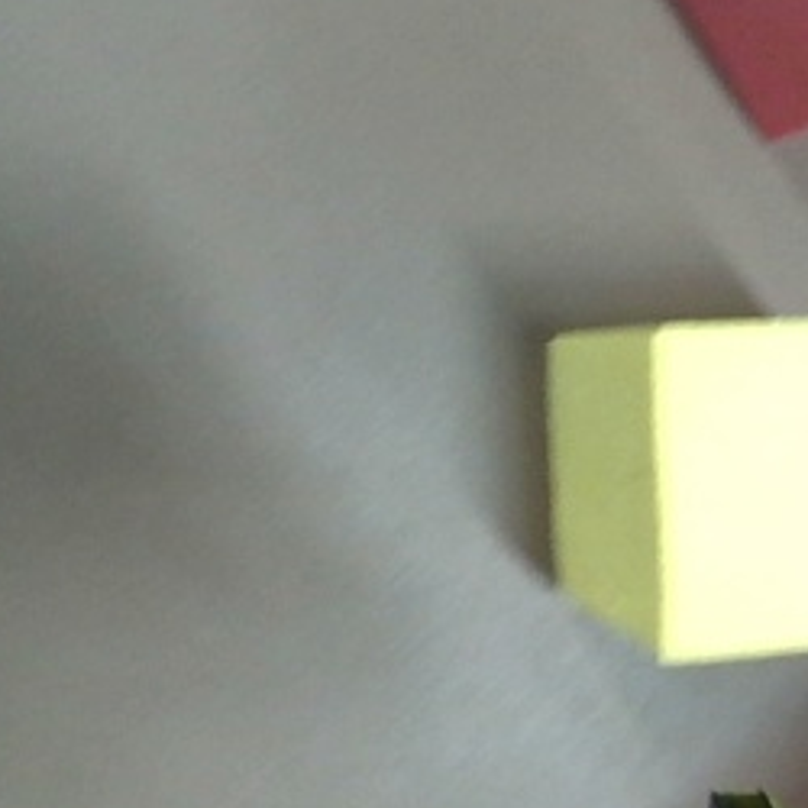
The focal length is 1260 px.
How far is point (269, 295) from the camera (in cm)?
27.1
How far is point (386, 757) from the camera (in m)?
0.274
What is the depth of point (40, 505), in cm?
26.0
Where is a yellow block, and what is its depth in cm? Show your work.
Position in the image: (754, 499)
Endpoints: (748, 320), (759, 653)
Apparent size = √((759 − 748)² + (653 − 320)²) = 333 px
Physical size ≈ 6.0 cm
Depth = focal length × physical size ÷ apparent size = 1260 × 6.0 ÷ 333 = 22.7 cm
